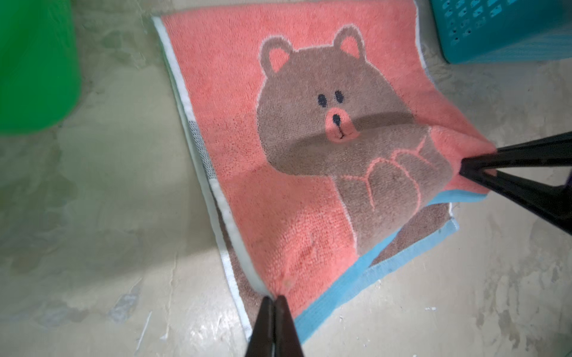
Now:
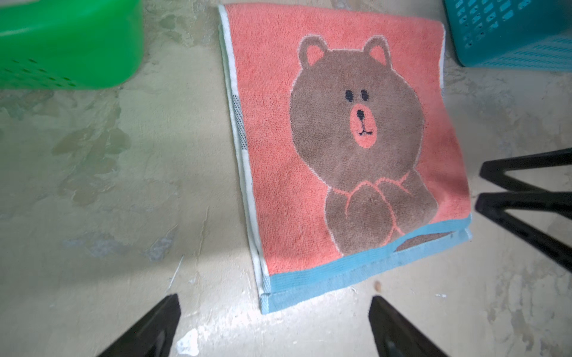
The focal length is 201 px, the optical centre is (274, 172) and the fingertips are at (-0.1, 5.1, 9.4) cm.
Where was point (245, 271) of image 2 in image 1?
[223, 317]
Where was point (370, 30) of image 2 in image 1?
[338, 20]
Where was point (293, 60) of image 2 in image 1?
[254, 70]
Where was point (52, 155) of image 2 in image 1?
out of view
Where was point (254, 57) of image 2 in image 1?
[208, 73]
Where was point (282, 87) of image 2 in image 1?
[245, 104]
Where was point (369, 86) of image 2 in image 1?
[344, 85]
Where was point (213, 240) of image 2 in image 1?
[184, 289]
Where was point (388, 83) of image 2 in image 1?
[363, 78]
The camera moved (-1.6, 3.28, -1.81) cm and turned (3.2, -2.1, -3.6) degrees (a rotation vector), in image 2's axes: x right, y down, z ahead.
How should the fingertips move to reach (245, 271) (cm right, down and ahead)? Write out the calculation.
Match in image 1: (223, 317)
Lens distortion: small
Without the rotation = (223, 317) rotated by (-3.2, 2.1, 3.6) degrees = (219, 330)
Parallax in y = 330 - 271 = 59 px
Pixels from centre = 330 - 172 = 158 px
Depth = (focal length × move down - pixels from centre × move ahead) / parallax = (201 × 3.28 - 158 × (-1.81)) / 59 = (659.28 - (-285.98)) / 59 = 945.26 / 59 = 16.0 cm
Right of the camera ≈ -2.4 cm
Down from the camera ≈ 7.4 cm
Offset = (right, down, depth) - fingertips = (-2.4, 7.4, 16.0) - (-0.1, 5.1, 9.4) = (-2.3, 2.3, 6.6) cm
Would closing now pinch that exact spot? no
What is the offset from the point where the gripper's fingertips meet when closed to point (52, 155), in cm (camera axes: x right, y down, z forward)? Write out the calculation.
Match in image 1: out of view, so can't triangulate
Depth ≈ 14.3 cm
Right of the camera ≈ -15.9 cm
Down from the camera ≈ -1.1 cm
Offset = (right, down, depth) - fingertips = (-15.9, -1.1, 14.3) - (-0.1, 5.1, 9.4) = (-15.8, -6.2, 4.9) cm
Would closing now pinch that exact spot? no
